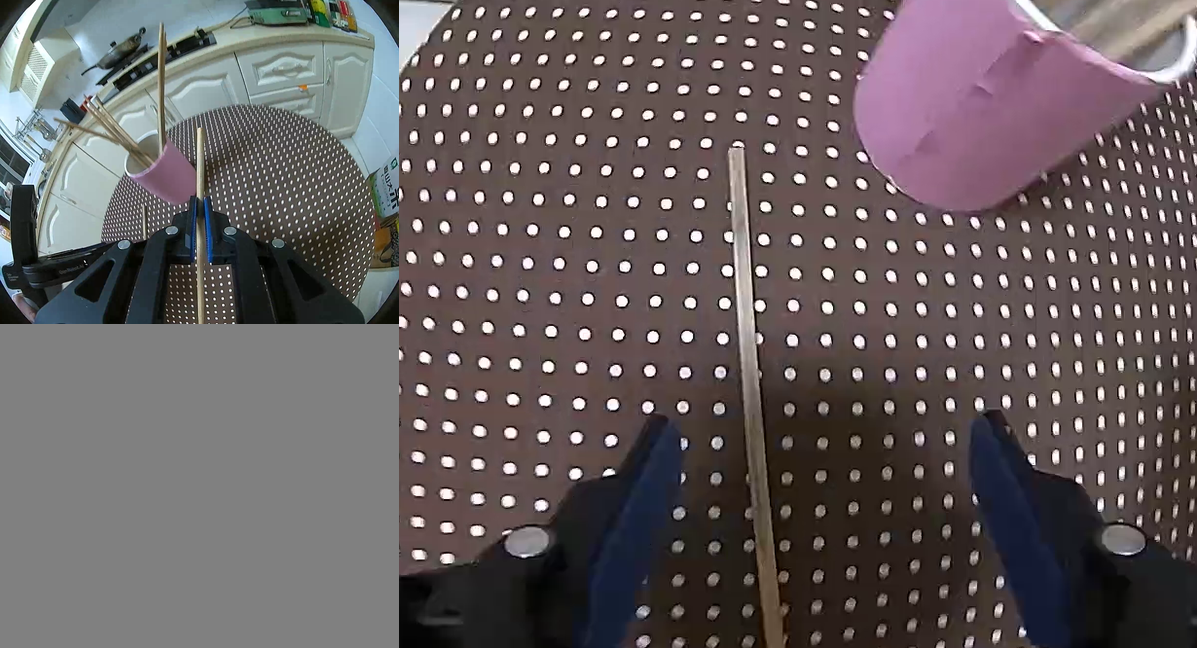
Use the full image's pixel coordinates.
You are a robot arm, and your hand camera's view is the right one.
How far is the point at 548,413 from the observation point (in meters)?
0.183

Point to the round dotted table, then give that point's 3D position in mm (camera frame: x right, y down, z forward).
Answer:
(529,255), at (-92, -22, 190)

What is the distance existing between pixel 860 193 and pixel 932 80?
0.061 m

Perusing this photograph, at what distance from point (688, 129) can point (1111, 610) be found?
0.196 m

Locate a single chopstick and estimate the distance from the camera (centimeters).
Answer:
[753, 374], 19.8 centimeters

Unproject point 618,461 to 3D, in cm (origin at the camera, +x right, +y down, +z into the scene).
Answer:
(-5.8, 4.5, 18.6)

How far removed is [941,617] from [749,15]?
24.4 centimetres

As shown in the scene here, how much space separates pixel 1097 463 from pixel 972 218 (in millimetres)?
112

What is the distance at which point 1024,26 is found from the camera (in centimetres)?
12.0

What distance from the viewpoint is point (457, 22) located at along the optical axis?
196 millimetres

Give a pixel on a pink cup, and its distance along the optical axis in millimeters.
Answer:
[1016,90], 140 millimeters

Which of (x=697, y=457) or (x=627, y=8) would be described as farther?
(x=627, y=8)

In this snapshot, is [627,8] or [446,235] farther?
[627,8]

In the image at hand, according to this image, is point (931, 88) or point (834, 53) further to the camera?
point (834, 53)

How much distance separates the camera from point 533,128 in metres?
0.196

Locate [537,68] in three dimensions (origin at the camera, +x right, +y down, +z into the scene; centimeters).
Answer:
(-10.1, -9.5, 20.0)

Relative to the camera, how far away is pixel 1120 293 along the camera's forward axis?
0.759 ft

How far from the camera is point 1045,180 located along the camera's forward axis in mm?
233

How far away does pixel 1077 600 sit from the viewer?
0.219ft

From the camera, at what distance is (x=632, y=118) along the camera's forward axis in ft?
0.670
